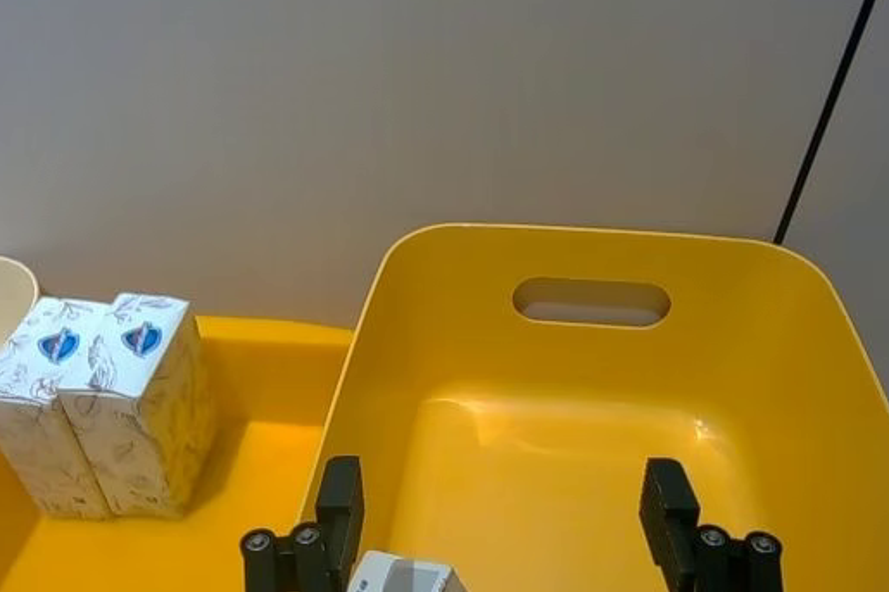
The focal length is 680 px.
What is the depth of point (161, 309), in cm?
30.7
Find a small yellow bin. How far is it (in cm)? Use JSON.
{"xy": [503, 428], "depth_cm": 38.8}
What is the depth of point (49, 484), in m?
0.32
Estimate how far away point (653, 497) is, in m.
0.16
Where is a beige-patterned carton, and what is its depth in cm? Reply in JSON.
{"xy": [135, 396], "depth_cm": 27.5}
